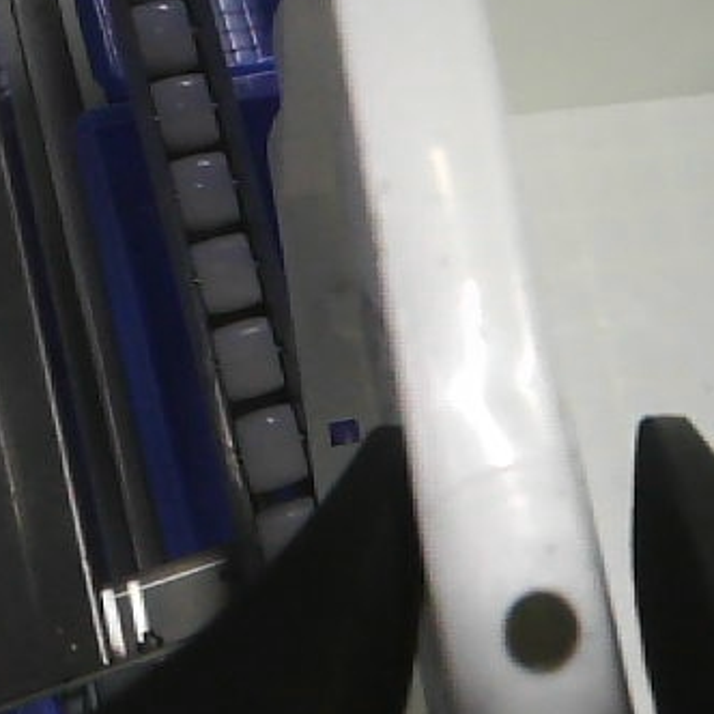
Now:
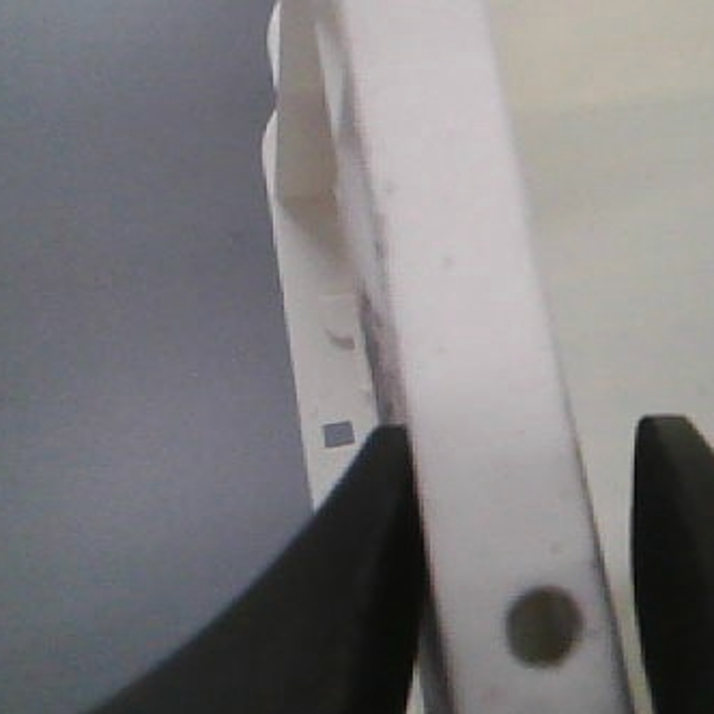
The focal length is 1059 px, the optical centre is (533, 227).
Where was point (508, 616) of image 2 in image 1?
[506, 620]
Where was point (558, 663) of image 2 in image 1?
[556, 667]
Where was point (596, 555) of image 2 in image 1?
[595, 558]
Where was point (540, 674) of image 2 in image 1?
[539, 677]
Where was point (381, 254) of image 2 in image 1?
[378, 254]
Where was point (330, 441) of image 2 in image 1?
[335, 439]
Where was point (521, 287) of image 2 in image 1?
[519, 287]
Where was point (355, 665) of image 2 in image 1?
on the gripper
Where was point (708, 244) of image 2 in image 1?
[712, 240]
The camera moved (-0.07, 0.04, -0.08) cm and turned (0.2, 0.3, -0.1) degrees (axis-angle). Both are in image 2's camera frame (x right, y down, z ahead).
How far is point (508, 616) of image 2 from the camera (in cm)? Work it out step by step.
Same point in image 1: (506, 620)
Lens distortion: small
Corrected for the turn = (506, 620) rotated by (-0.2, -0.3, 0.1) degrees = (500, 624)
Shift in x = 500 − 508 = -8 px, too small to triangulate
Depth ≈ 8.7 cm
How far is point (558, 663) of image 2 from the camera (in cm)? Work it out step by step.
Same point in image 1: (556, 667)
Lens distortion: small
Corrected for the turn = (556, 667) rotated by (-0.2, -0.3, 0.1) degrees = (550, 671)
Shift in x = 550 − 558 = -8 px, too small to triangulate
Depth ≈ 8.6 cm
